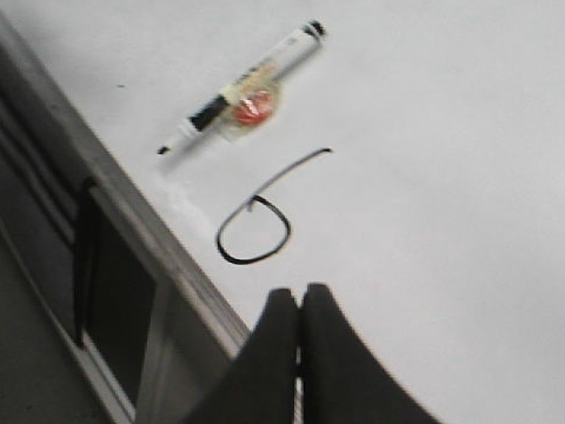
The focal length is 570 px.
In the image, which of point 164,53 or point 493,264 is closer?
point 493,264

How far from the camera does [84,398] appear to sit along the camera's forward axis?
1.161m

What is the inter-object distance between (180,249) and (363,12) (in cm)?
20.7

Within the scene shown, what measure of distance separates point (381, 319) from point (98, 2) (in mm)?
368

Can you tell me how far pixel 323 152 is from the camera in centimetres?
37.9

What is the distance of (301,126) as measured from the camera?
1.284ft

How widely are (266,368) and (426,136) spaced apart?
0.295 m

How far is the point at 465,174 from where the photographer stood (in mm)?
340

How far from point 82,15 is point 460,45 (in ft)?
1.080

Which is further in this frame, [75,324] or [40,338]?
[40,338]

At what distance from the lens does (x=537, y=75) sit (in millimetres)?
339

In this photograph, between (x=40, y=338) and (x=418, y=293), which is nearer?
(x=418, y=293)

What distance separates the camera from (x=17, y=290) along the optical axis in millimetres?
1300

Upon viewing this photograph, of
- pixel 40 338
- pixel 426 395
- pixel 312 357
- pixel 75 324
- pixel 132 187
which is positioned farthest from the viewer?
pixel 40 338

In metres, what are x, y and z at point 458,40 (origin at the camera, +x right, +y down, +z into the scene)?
(0.114, -0.110, 0.363)

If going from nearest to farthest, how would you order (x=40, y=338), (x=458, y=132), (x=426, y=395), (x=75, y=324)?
(x=426, y=395) < (x=458, y=132) < (x=75, y=324) < (x=40, y=338)

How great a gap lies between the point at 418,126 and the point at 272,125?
10.2 cm

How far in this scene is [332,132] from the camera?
381 mm

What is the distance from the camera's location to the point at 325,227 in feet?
1.195

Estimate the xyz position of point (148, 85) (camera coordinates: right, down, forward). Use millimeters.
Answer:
(-105, -100, 454)

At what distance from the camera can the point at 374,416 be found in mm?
72

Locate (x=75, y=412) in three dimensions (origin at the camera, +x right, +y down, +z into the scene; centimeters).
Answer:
(-39.3, 38.1, 115.4)

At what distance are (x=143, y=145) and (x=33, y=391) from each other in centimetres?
94.1
